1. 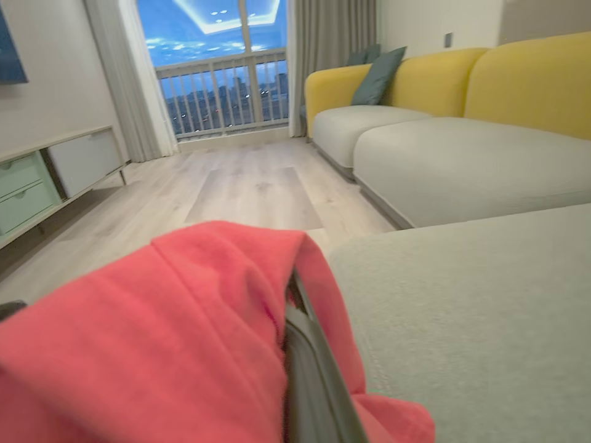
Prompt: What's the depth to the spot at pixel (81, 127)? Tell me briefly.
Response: Around 8.7 feet.

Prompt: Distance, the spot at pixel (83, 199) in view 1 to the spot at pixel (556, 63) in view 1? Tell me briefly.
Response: About 10.0 feet, straight-line.

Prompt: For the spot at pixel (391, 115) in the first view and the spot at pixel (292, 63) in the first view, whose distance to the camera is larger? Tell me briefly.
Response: The spot at pixel (292, 63) in the first view is the more distant one.

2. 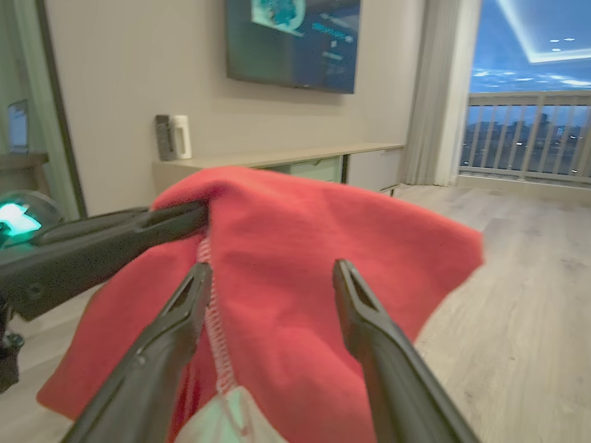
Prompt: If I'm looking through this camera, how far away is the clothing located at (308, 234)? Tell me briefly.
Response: Around 0.5 feet.

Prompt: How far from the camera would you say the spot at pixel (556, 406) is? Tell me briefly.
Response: Close to 2.7 feet.

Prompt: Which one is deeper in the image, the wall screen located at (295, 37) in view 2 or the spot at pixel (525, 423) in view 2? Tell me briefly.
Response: the wall screen located at (295, 37) in view 2

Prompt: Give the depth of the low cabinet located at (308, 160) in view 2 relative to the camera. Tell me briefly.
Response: About 5.5 feet from the camera.

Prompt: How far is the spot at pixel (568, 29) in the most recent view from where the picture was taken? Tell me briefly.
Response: Close to 10.5 feet.

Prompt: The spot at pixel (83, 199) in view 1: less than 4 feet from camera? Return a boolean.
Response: False

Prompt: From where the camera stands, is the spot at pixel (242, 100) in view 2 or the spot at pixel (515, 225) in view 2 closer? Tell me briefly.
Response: The spot at pixel (242, 100) in view 2 is closer.

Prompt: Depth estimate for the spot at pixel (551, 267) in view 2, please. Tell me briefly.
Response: 5.5 feet from the camera.

